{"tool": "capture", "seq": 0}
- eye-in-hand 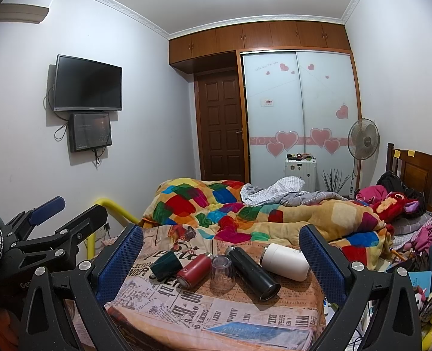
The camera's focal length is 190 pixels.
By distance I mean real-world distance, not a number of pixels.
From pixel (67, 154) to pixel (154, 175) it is 1.15 meters.
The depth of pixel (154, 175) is 2.12 meters.
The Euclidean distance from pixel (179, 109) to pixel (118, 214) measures 1.80 meters.
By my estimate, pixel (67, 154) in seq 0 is 1.04 meters from the camera.
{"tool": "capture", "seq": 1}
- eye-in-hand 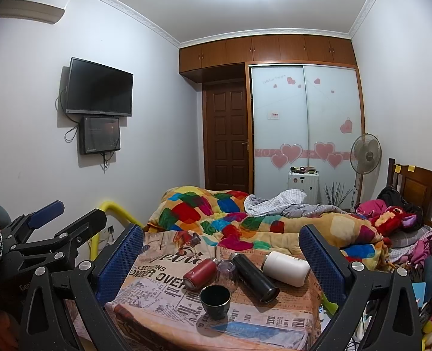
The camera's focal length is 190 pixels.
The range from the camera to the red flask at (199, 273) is 0.48 meters.
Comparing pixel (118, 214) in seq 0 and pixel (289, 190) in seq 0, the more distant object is pixel (118, 214) in seq 0.
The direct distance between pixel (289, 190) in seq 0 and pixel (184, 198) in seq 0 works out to 0.62 meters.
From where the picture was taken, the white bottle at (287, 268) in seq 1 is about 0.44 meters away.
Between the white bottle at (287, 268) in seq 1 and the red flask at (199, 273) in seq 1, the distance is 0.25 meters.
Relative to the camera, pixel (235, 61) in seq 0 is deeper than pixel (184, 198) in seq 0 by 1.30 meters.
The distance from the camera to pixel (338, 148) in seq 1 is 1.92 meters.
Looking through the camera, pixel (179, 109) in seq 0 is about 2.66 meters away.
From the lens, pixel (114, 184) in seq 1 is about 1.49 meters away.
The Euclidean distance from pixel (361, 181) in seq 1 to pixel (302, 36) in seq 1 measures 2.03 meters.
